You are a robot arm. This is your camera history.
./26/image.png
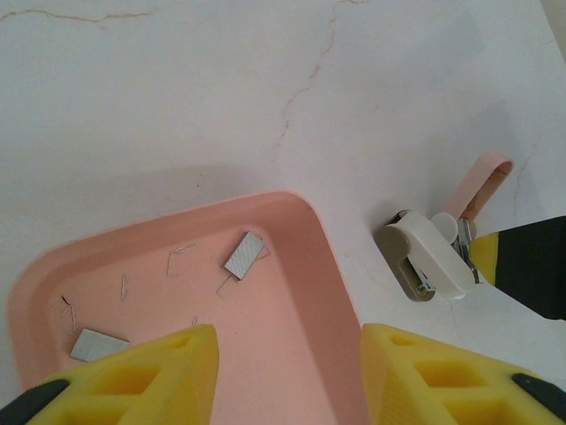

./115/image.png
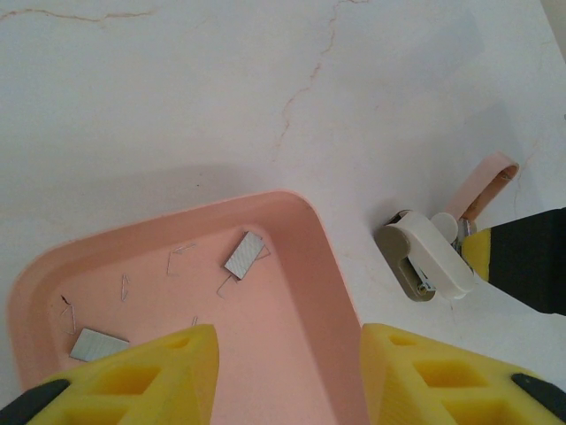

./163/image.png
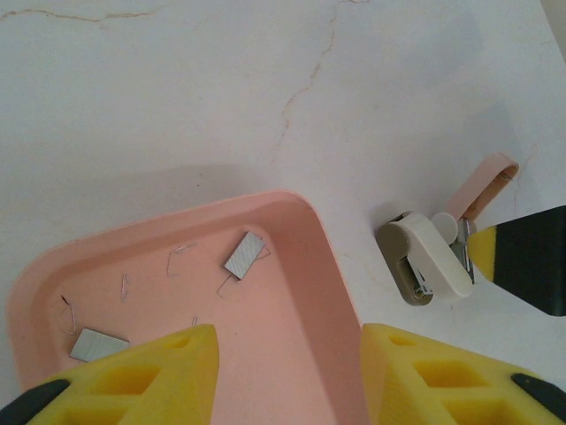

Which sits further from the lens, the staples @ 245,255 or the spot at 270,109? The spot at 270,109
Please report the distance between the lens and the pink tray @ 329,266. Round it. 18 cm
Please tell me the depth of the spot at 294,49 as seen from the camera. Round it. 26 cm
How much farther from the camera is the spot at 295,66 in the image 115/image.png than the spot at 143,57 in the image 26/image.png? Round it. 6 cm
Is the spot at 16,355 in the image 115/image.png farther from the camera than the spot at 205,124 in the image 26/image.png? No
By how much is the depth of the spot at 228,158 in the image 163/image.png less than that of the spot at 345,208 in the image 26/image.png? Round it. 3 cm
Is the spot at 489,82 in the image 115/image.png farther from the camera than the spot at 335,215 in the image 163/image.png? Yes
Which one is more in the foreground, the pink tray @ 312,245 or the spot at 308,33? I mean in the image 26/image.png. The pink tray @ 312,245
